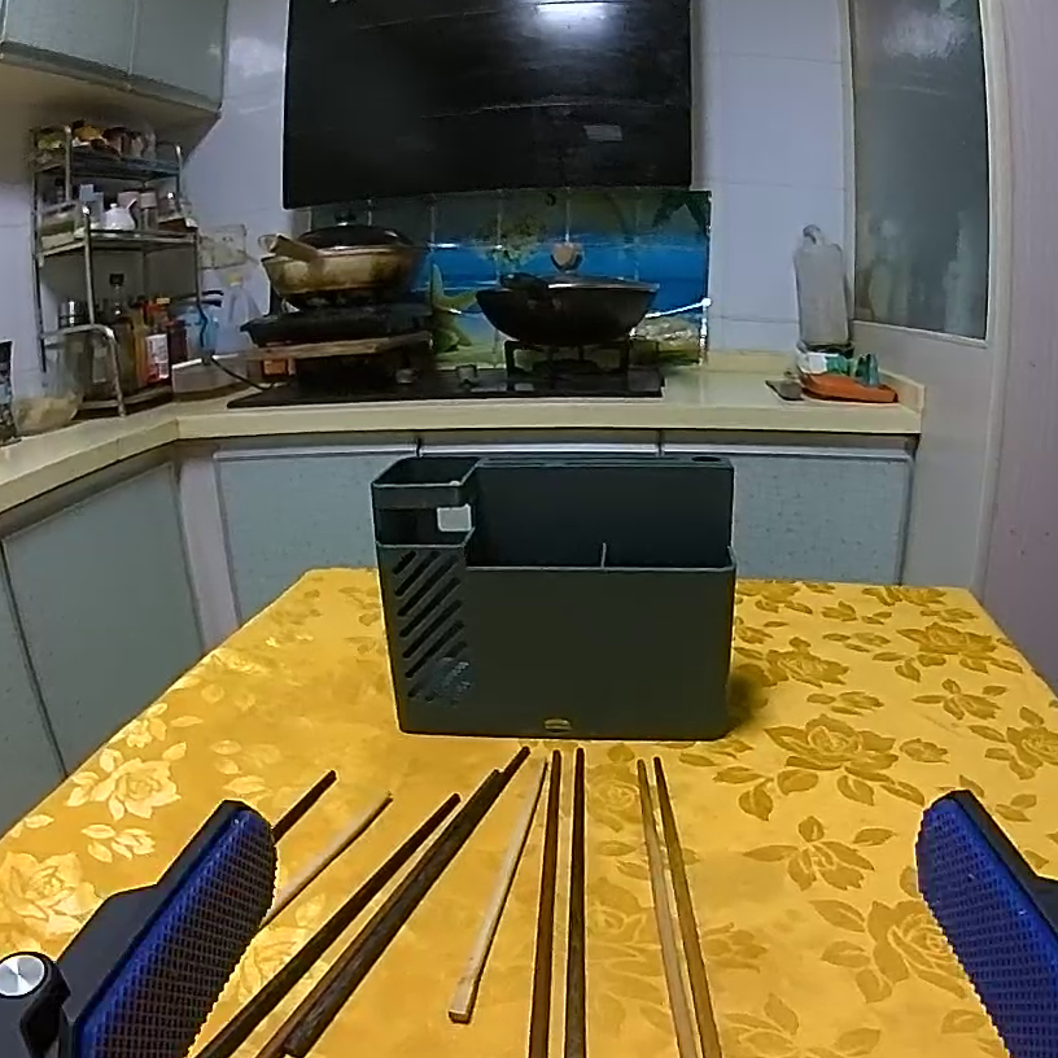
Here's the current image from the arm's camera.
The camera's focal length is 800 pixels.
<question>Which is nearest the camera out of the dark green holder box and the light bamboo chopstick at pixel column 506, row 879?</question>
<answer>the light bamboo chopstick</answer>
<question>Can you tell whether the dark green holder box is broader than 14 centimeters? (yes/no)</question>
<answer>yes</answer>
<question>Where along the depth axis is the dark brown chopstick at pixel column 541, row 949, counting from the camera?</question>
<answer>31.9 centimeters</answer>
